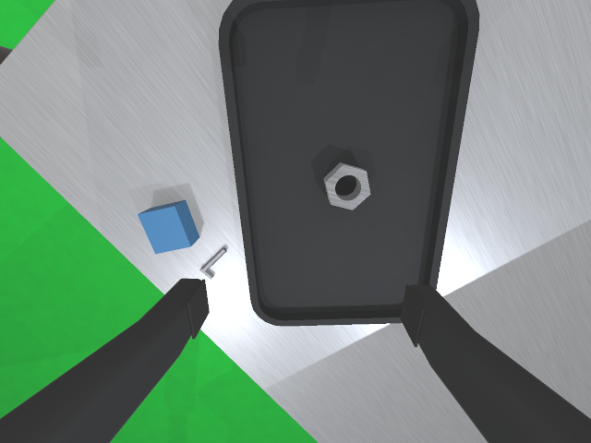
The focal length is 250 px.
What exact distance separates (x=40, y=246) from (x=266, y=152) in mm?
1252

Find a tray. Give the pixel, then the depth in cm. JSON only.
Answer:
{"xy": [353, 113], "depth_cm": 19.2}

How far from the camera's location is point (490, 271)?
23.9cm

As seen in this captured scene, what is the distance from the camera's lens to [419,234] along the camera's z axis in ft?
0.737

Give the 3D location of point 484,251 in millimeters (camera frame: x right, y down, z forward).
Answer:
(176, 28, 232)

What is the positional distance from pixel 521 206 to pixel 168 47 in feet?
1.028

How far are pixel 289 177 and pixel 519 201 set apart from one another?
7.89 inches

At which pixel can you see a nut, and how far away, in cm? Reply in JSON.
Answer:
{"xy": [357, 192], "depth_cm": 20.1}

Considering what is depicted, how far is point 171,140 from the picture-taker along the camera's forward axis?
204 mm

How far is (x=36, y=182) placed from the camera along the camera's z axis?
2.919 ft

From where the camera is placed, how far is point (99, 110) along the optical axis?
0.197 metres

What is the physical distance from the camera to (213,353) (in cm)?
114.3

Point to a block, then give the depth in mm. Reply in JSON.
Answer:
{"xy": [169, 227], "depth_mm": 207}

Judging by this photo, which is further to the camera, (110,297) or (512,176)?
(110,297)

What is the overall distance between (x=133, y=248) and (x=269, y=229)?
0.433ft

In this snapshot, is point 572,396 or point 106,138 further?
point 572,396

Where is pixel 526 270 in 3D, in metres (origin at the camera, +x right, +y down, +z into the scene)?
(0.221, 0.047, 0.238)

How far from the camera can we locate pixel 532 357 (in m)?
0.274

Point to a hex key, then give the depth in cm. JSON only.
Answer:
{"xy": [211, 263], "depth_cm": 23.5}

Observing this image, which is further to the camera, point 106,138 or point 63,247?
point 63,247

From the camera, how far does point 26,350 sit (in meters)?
1.152
